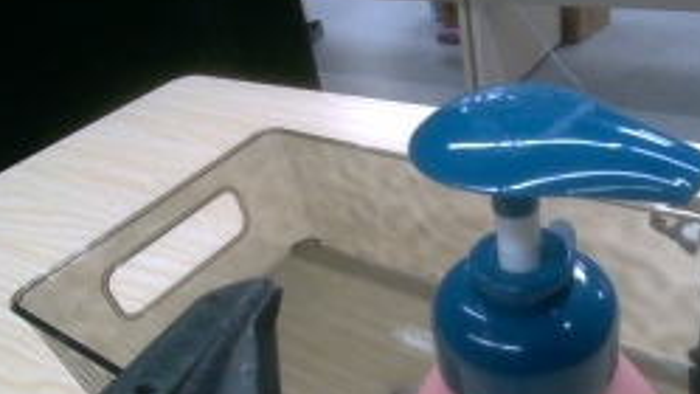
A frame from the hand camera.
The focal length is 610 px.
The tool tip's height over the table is 0.142 m.
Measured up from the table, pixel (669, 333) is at 0.015 m.
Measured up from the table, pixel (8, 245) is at 0.000 m.
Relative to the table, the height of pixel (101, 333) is 0.039 m.
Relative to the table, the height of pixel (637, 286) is 0.034 m.
